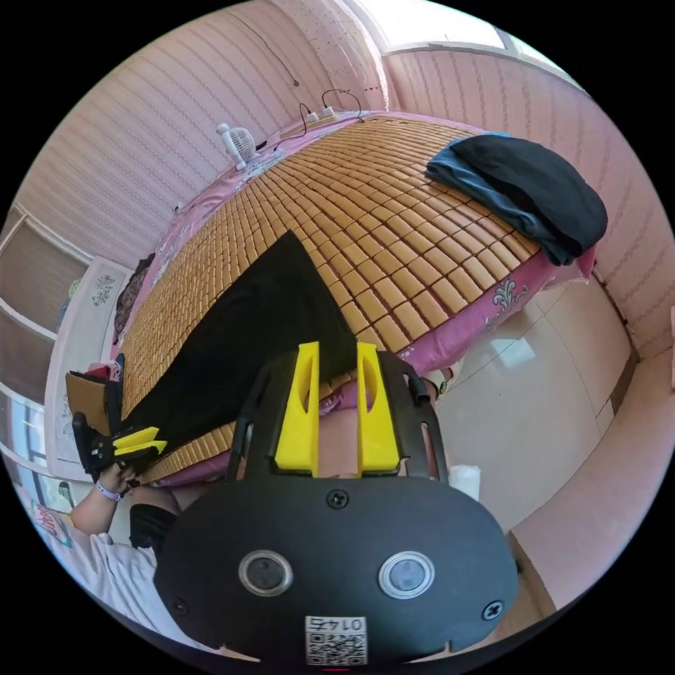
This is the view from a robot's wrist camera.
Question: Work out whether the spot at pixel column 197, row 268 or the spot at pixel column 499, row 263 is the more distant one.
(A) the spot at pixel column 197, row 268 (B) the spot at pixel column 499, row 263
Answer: (A) the spot at pixel column 197, row 268

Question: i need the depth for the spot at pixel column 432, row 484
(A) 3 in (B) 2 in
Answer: (B) 2 in

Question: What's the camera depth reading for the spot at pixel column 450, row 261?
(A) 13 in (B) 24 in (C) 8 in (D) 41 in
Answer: (C) 8 in

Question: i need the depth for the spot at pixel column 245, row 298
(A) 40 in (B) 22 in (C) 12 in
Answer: (C) 12 in

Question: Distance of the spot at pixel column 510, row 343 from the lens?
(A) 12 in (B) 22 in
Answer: (B) 22 in

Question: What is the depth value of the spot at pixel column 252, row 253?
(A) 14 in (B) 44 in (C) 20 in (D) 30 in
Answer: (A) 14 in

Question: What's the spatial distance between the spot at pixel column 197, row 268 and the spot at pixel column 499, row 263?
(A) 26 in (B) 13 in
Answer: (A) 26 in

